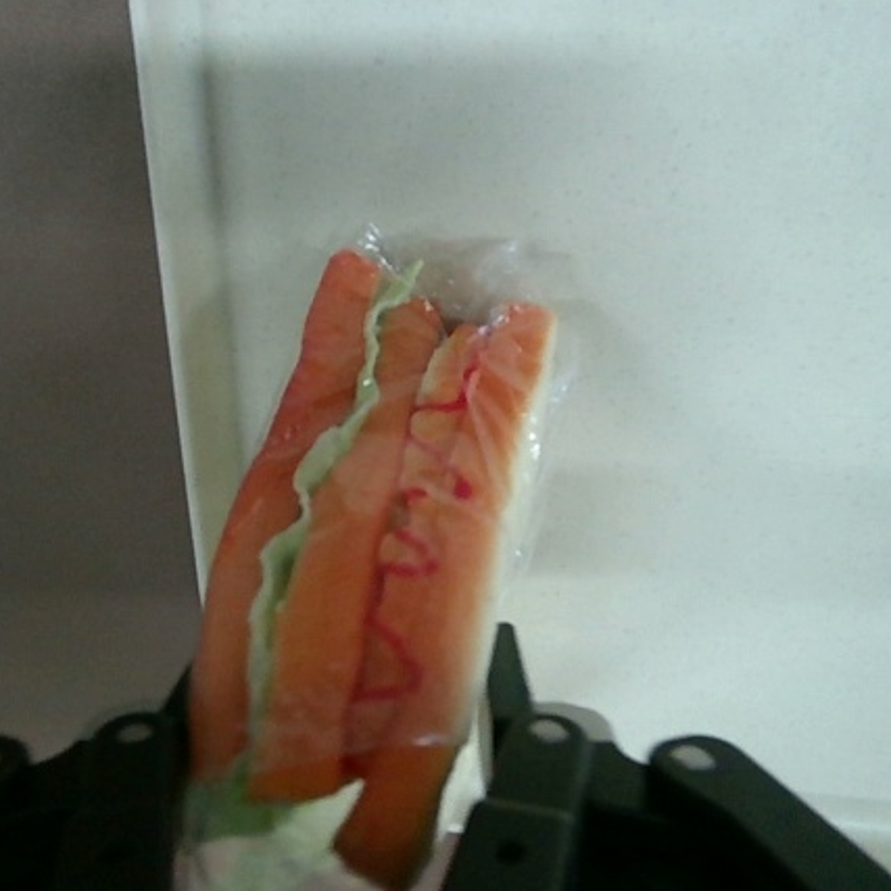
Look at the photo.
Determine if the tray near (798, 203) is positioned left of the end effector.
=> No
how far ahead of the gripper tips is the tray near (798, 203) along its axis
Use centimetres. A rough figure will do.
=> It's 2 cm.
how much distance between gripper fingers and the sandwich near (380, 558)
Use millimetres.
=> 43 mm from the fingertips.
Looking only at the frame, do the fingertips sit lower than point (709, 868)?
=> No.
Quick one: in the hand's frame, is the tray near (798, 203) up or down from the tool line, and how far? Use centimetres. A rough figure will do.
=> Shift 9 cm up.
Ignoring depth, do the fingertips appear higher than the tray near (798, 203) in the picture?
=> No.
